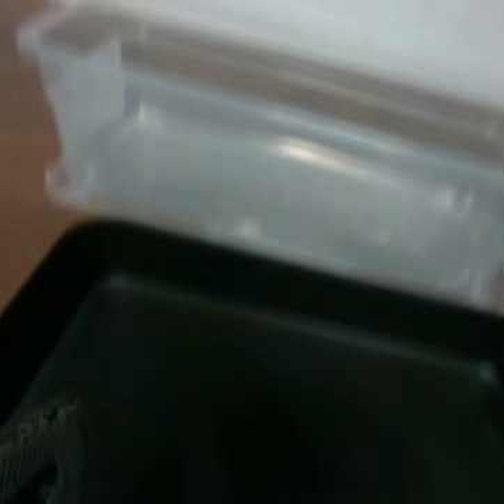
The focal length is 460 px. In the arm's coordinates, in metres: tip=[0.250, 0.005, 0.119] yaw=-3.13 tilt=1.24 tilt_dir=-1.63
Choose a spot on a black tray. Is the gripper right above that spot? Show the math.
Black tray: pixel (188, 373)
Where the gripper would land: below the picture
Gap right in the picture ≈ -0.027 m
Gap up in the picture ≈ 0.078 m
Picture right, in the arm's axes = (cos(yaw), sin(yaw)) = (cos(-3.13), sin(-3.13)) = (-1.000, -0.012)
Picture up, in the arm's axes = (-sin(yaw), cos(yaw)) = (0.012, -1.000)
Move = gap right × picture right + gap up × picture up = -0.027 × (-1.000, -0.012) + 0.078 × (0.012, -1.000) = (0.028, -0.078) m
Goal = tip + move = (0.250, 0.005) + (0.028, -0.078) = (0.278, -0.073) m
Length of the move = √(0.028² + (-0.078)²) = 0.083 m
Lined up (within 0.02 m)? 0.083 ≥ 0.02, so no
